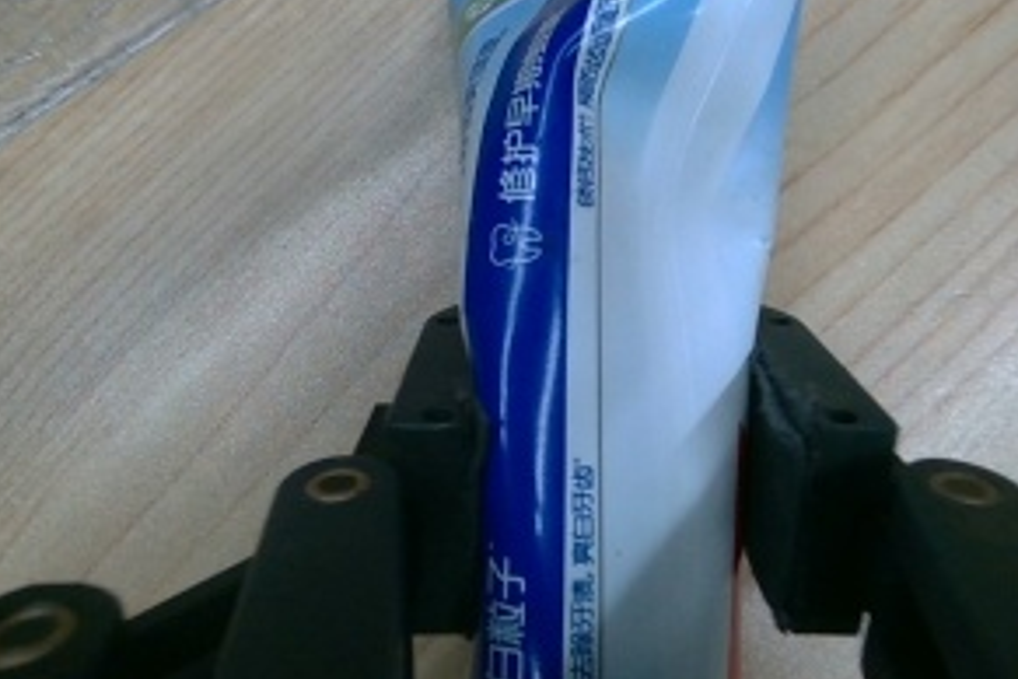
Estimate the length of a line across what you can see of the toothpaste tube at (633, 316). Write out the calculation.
Actual size ≈ 3.0 cm
Edge pixels: (467, 312), (754, 319)
Size in pixels = √((754 − 467)² + (319 − 312)²) = 287 px
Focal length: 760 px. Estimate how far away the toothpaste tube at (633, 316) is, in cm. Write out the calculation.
Depth = focal length × actual size / size in pixels = 760 × 3.0 / 287 = 7.9 cm
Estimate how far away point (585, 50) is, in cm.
7.5
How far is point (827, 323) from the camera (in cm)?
11.5
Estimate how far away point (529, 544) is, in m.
0.074
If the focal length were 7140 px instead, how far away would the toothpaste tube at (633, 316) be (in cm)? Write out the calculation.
Depth = focal length × actual size / size in pixels = 7140 × 3.0 / 287 = 74.6 cm
